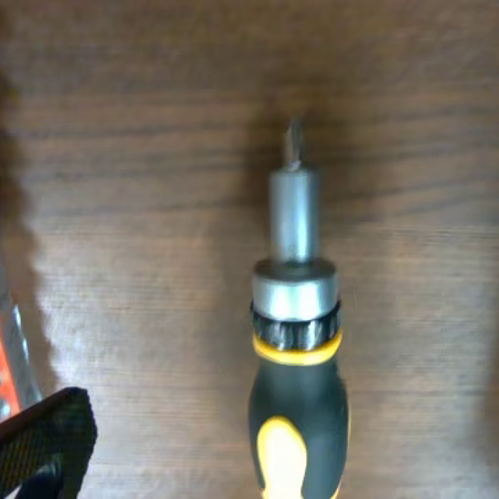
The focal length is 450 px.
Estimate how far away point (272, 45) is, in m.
0.11
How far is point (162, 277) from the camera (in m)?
0.13
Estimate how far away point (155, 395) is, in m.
0.15
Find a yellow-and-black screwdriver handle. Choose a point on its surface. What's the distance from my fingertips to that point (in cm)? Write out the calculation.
Where the fingertips would meet: at (304, 409), depth ≈ 9.5 cm
Yellow-and-black screwdriver handle: at (300, 417), depth ≈ 11.9 cm
Ahead = object depth - fingertip depth = 11.9 - 9.5 = 2.4 cm
Right of the fingertips ≈ -0.1 cm
Down from the fingertips ≈ 1.1 cm
Straight-line distance = √(ahead² + right² + down²) = √(2.4² + (-0.1)² + 1.1²) = 2.6 cm
